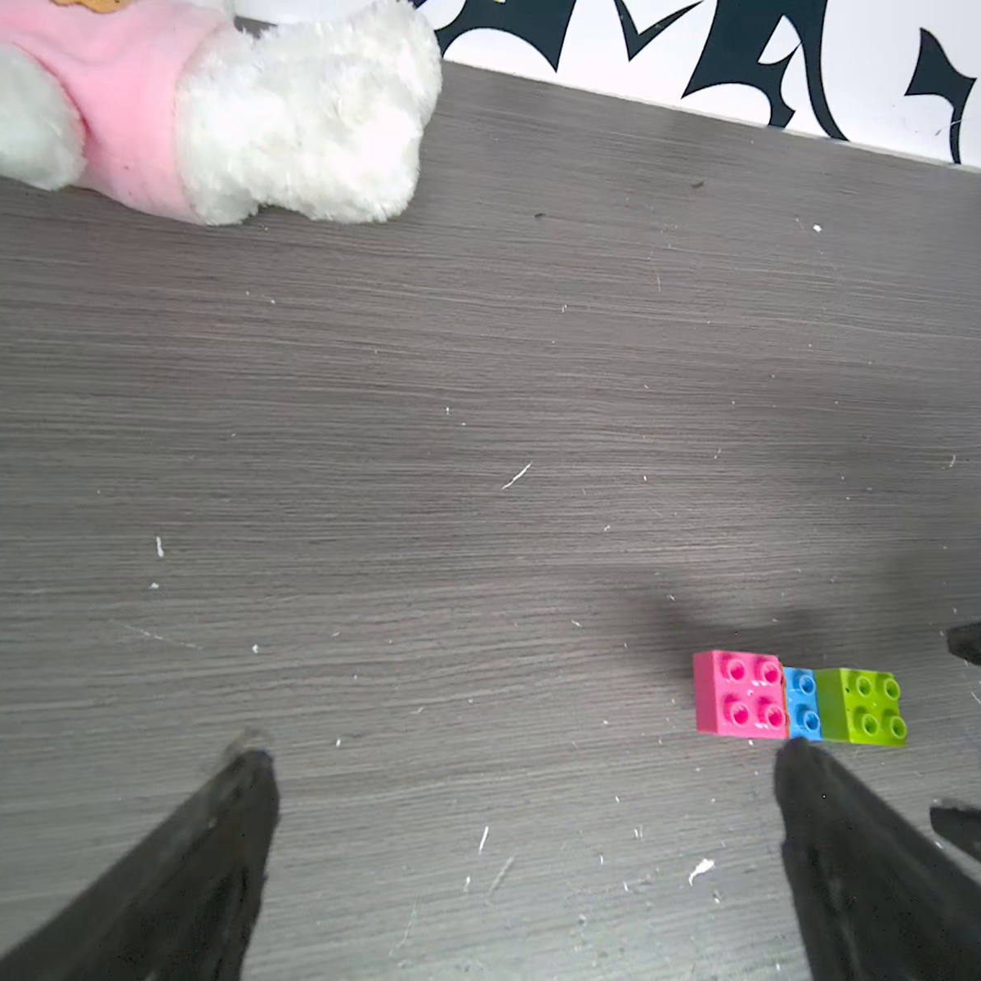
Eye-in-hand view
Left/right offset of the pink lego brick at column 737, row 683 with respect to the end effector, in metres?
0.099 m right
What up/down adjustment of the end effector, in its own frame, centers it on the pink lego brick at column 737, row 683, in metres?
0.106 m down
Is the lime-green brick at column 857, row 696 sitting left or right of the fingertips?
right
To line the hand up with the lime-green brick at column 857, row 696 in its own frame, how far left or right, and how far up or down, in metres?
0.162 m right and 0.122 m down
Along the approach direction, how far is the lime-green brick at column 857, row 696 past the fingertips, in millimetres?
approx. 128 mm
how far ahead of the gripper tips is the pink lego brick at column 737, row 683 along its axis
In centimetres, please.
approx. 12.1 cm
